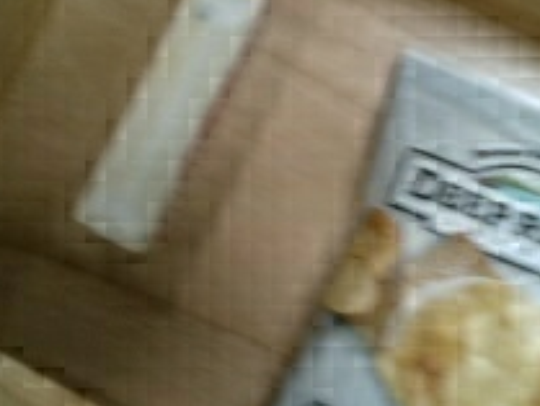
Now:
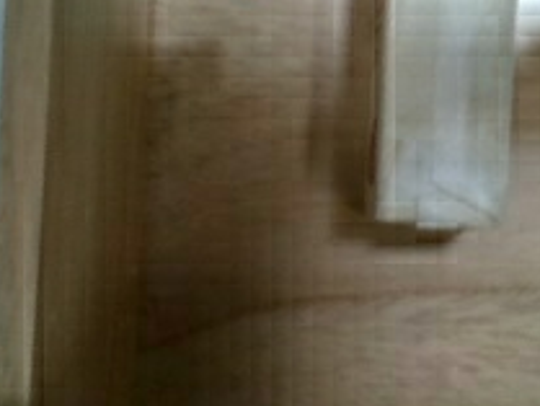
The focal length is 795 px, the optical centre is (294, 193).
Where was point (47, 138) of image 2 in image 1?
out of view
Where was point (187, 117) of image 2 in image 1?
[25, 121]
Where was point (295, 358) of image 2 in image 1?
[21, 283]
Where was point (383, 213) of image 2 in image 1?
[79, 216]
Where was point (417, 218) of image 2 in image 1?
[94, 227]
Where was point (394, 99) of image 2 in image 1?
[111, 159]
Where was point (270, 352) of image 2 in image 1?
[8, 274]
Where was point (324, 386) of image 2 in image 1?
[29, 306]
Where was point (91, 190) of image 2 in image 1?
out of view
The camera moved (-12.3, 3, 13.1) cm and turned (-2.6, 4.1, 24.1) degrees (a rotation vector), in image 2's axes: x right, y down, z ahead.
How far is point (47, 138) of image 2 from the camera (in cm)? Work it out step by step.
In image 1: out of view, so can't triangulate
Depth by eye ≈ 14.0 cm
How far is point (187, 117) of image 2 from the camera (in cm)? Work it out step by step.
In image 1: (25, 121)
Lens distortion: small
With the camera's turn undone = (25, 121) rotated by (2.6, -4.1, -24.1) degrees = (-53, 215)
Parallax in x = -53 - 187 = -240 px
Pixels from centre = -53 - 294 = -347 px
Depth = (focal length * move right - pixels from centre * move ahead) / parallax = (795 * (-12.3) - (-347) * 13.1) / (-240) = (-9778.5 - (-4545.7)) / (-240) = -5232.8 / (-240) = 21.8 cm
